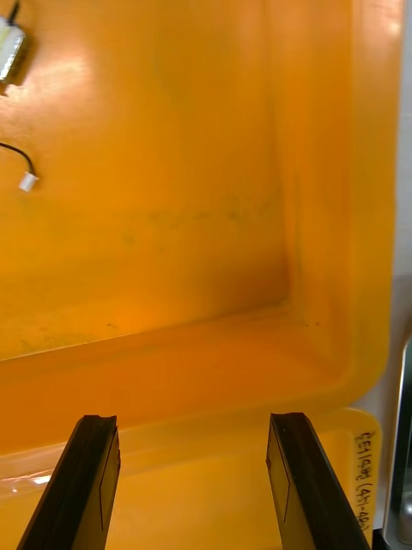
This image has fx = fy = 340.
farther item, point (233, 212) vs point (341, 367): Point (233, 212)
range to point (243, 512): 28.8cm
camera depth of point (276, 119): 16.2cm
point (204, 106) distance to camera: 15.7cm
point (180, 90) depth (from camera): 15.3cm
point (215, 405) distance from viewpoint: 14.9cm
